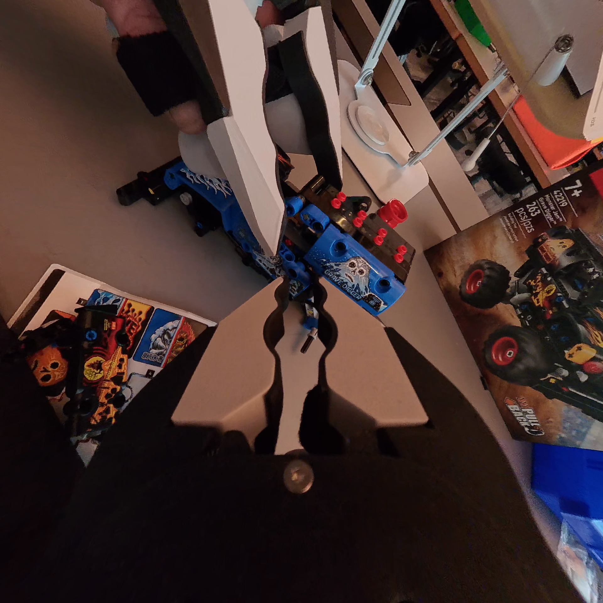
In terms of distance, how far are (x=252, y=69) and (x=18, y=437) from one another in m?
0.175

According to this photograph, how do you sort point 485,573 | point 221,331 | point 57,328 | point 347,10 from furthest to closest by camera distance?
point 347,10 > point 57,328 > point 221,331 > point 485,573

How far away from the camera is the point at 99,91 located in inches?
7.10

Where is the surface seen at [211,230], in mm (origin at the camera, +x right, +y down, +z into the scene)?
(-66, -52, 184)

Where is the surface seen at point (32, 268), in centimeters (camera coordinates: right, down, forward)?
(-14.2, -1.7, 13.4)

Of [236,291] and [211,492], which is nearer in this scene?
[211,492]

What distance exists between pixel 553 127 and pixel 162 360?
0.354m

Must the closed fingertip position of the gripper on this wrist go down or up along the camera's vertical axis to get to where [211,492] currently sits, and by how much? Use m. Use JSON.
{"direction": "down", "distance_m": 0.050}

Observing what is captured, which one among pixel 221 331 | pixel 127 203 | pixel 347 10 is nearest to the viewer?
pixel 221 331

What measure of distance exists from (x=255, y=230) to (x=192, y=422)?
3.65 inches

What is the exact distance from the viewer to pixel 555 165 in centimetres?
124.6

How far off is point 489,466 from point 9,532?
6.29 inches

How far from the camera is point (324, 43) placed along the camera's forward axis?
0.445 ft

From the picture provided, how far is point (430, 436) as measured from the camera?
2.37 inches

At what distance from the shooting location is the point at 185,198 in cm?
16.8

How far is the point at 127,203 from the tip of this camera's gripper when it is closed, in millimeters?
123

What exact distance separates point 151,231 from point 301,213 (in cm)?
10.8

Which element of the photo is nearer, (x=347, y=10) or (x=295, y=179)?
(x=295, y=179)

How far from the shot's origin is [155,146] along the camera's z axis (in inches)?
7.49

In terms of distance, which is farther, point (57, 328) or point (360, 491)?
point (57, 328)

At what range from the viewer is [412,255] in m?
0.158

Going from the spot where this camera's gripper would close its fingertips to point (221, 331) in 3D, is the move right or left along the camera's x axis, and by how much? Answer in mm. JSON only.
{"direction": "left", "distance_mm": 29}

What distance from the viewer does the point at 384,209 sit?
0.990 ft

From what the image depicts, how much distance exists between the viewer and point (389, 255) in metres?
0.147

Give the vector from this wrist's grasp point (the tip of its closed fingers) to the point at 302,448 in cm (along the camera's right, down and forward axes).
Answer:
(0.0, 11.8, 2.5)

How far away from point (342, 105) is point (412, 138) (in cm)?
16.3

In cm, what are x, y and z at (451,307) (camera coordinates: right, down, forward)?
(19.6, 0.8, 32.9)
